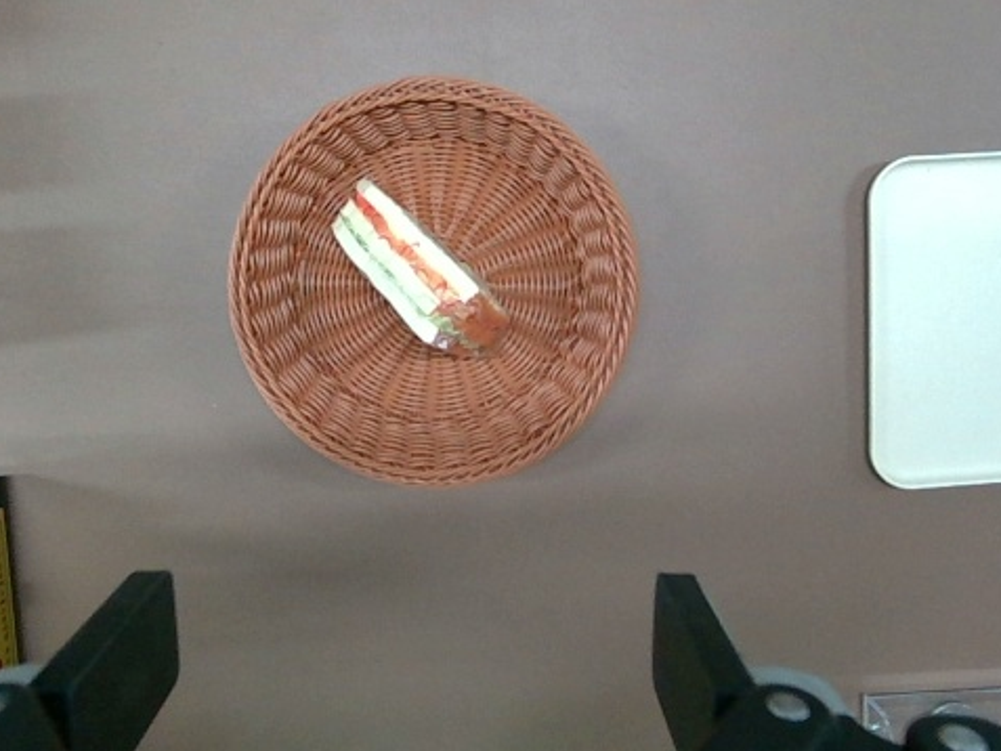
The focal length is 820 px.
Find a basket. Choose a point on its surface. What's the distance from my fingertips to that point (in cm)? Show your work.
Where the fingertips would meet: pixel (421, 586), depth ≈ 16.3 cm
Basket: pixel (309, 378), depth ≈ 62.2 cm
Ahead = object depth - fingertip depth = 62.2 - 16.3 = 45.9 cm
Right of the fingertips ≈ -12.0 cm
Down from the fingertips ≈ -1.2 cm
Straight-line distance = sqrt(ahead^2 + right^2 + down^2) = sqrt(45.9^2 + (-12.0)^2 + (-1.2)^2) = 47.5 cm
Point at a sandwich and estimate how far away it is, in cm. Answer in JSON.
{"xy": [414, 269], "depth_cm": 53.6}
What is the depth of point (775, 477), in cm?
66.0
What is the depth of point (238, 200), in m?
0.63
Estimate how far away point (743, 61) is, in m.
0.63
